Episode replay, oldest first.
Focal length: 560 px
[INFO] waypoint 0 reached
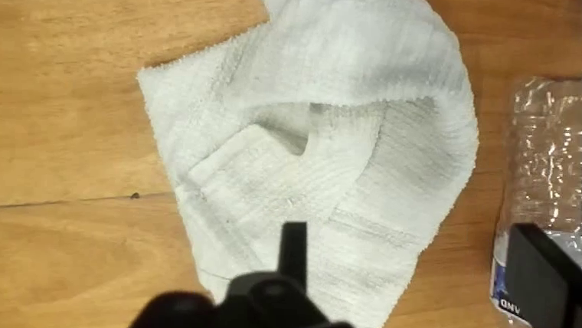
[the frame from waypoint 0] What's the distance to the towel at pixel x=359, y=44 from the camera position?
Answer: 30.7cm.
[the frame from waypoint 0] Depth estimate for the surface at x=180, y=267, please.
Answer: About 39.7cm from the camera.
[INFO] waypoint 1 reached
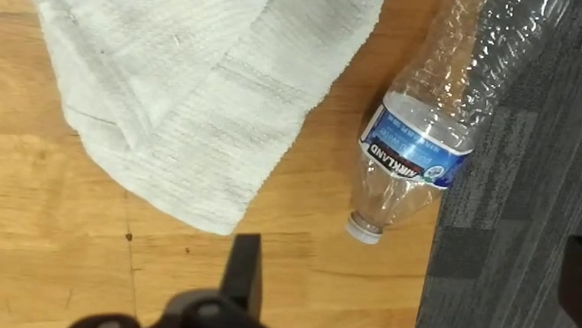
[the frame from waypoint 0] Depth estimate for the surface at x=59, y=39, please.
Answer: Roughly 36.2cm.
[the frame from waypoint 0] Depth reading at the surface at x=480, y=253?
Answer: I'd say 38.3cm.
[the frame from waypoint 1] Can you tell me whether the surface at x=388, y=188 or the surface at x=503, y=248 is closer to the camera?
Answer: Going with the surface at x=388, y=188.
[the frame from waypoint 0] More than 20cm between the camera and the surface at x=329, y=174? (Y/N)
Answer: Y.
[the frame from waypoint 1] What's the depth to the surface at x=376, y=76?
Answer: Maybe 37.6cm.
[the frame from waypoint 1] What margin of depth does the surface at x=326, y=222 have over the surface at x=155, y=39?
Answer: That's about 9.3cm.
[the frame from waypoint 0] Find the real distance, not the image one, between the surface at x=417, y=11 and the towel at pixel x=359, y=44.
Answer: The distance is about 4.4cm.
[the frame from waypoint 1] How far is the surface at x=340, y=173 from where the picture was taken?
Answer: Roughly 40.5cm.
